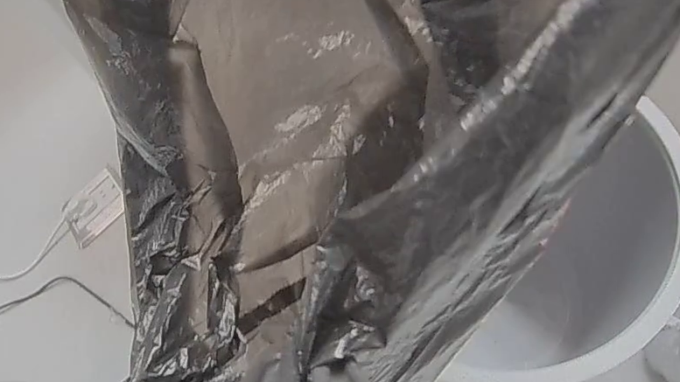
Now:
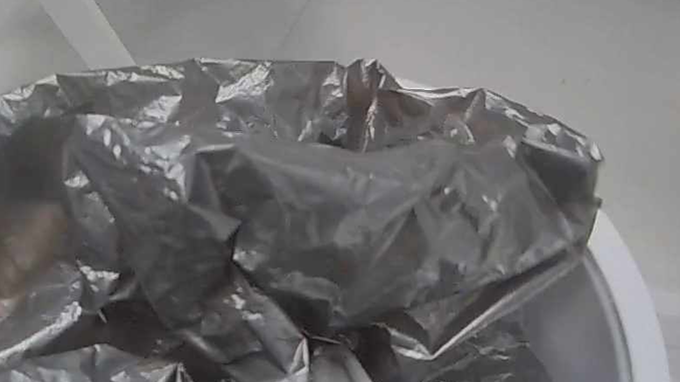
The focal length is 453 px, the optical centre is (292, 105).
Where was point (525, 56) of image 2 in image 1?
out of view
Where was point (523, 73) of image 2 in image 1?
out of view
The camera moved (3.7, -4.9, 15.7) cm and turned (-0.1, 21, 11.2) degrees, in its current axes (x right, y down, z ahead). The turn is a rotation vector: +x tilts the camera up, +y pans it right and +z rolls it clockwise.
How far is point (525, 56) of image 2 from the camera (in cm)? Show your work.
Match in image 1: out of view, so can't triangulate
Depth ≈ 47.5 cm
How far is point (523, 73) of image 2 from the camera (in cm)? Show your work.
Match in image 1: out of view, so can't triangulate
Depth ≈ 46.1 cm
